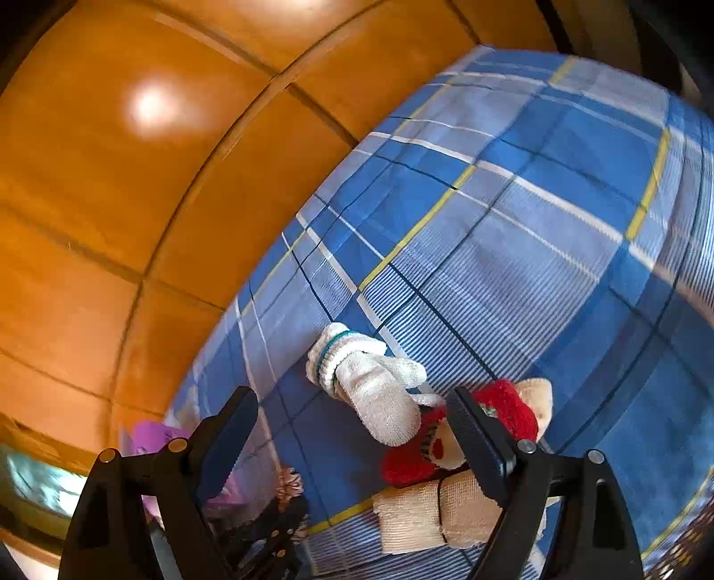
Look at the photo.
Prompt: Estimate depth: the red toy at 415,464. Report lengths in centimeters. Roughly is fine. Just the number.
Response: 14

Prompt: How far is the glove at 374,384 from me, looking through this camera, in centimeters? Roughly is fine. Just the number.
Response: 15

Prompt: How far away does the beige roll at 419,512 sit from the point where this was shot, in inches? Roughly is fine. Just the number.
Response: 5

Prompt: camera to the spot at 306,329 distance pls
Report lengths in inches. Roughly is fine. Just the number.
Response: 11

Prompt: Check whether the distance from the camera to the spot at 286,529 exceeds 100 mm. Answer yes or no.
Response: yes

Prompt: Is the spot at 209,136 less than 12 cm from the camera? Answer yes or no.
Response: no

